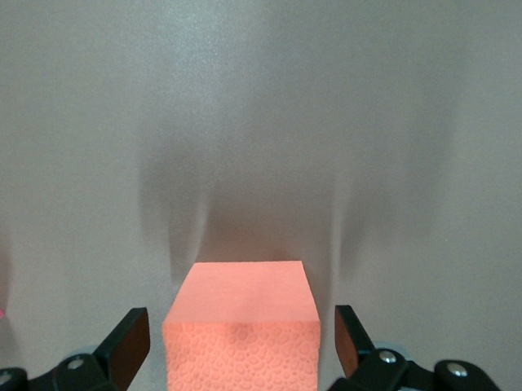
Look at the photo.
Q1. Is 12 centimeters more than the distance from the fingertips to the block at (241, 327)? Reply YES or NO.
A1. YES.

